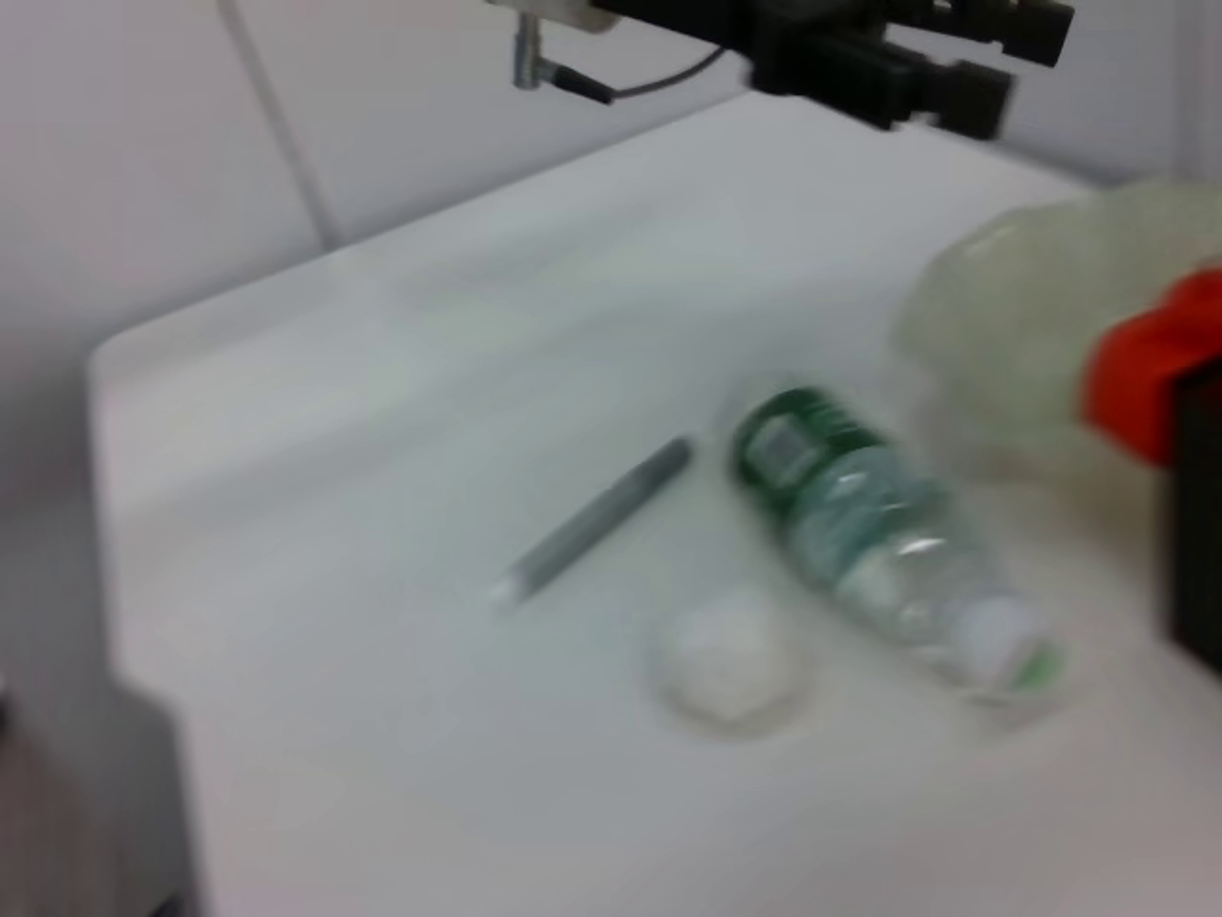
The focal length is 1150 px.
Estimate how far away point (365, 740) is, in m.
0.455
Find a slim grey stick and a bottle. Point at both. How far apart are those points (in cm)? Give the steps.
Slim grey stick: pixel (575, 539), depth: about 51.1 cm
Bottle: pixel (871, 530), depth: about 41.7 cm
Offset in the image plane: about 11.1 cm
Depth offset = 51.1 - 41.7 = 9.4 cm
Straight-line distance = sqrt(offset in the image plane^2 + depth offset^2) = sqrt(11.1^2 + 9.4^2) = 14.5 cm
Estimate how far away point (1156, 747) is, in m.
0.373
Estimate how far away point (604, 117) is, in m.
0.927
